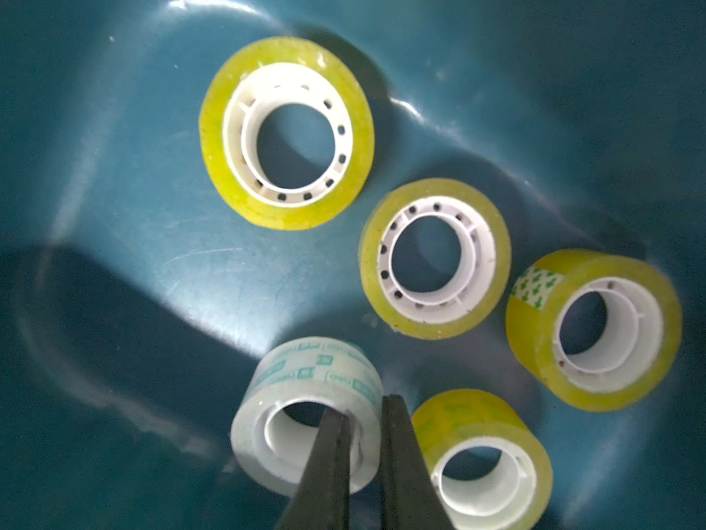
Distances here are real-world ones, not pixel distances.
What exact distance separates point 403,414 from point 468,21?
0.101 metres

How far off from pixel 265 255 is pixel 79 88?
0.235ft

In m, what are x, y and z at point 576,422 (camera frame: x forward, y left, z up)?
(0.111, -0.085, -0.056)

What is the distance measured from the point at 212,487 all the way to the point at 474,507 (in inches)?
3.45

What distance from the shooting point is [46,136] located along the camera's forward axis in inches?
3.52

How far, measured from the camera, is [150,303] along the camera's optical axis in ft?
0.349

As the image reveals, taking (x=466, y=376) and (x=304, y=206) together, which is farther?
(x=466, y=376)

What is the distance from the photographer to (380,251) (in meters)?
0.090

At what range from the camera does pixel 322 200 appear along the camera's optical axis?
0.285 ft

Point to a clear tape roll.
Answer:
(313,374)

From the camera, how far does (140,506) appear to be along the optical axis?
87 mm

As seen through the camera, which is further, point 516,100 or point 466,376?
point 466,376

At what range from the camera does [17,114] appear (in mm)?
82

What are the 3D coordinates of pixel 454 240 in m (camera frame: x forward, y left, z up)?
(0.101, -0.035, 0.008)

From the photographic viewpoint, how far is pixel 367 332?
10.7cm

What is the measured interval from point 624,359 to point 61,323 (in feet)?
0.621

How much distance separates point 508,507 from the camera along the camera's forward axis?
9.9 cm
